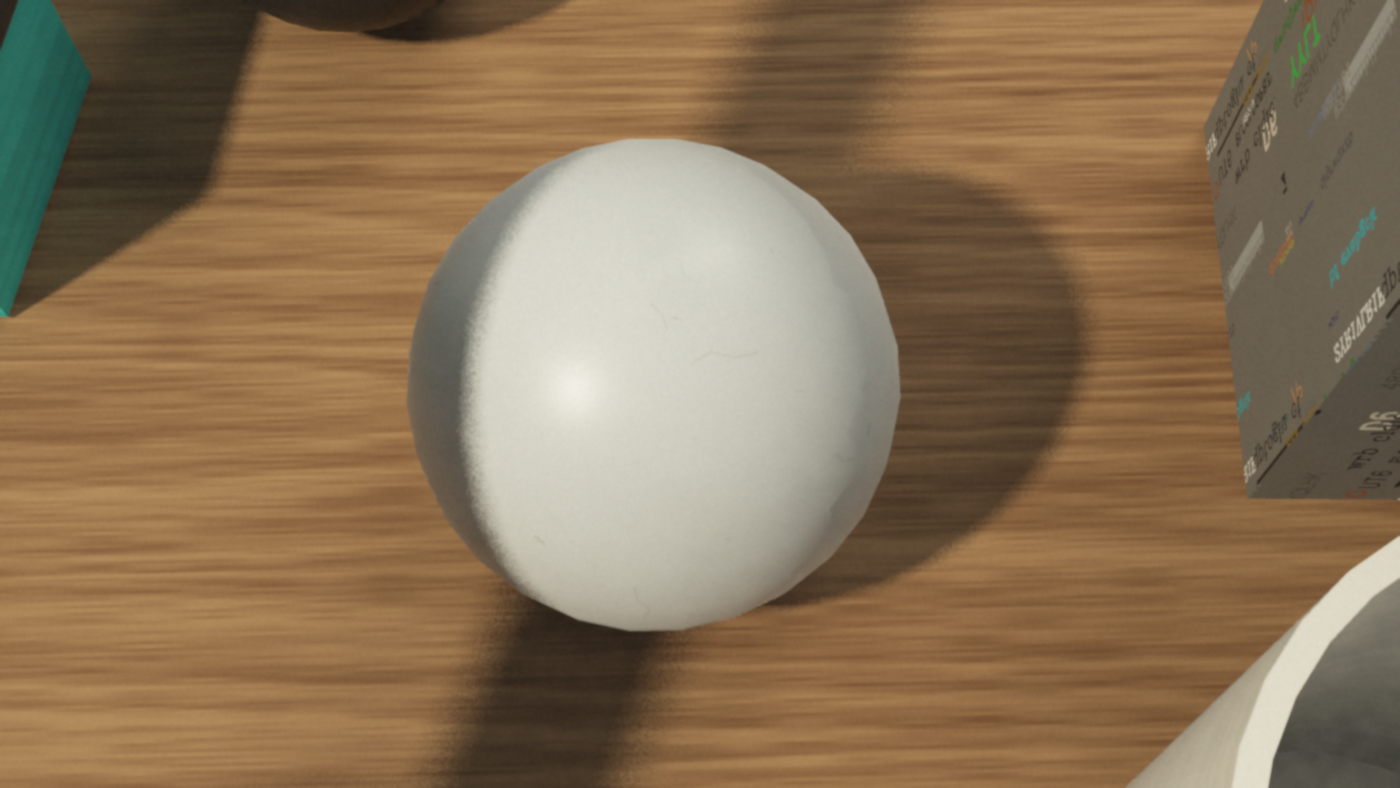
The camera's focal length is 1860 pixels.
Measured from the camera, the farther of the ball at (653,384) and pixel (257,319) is pixel (257,319).
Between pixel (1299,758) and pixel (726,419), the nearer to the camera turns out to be pixel (726,419).
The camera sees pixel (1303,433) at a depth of 25.8 cm.
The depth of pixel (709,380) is 22.1 cm.
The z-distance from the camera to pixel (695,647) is 27.3 cm.
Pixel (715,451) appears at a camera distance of 22.2 cm.
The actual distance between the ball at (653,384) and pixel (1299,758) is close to 11.3 cm.
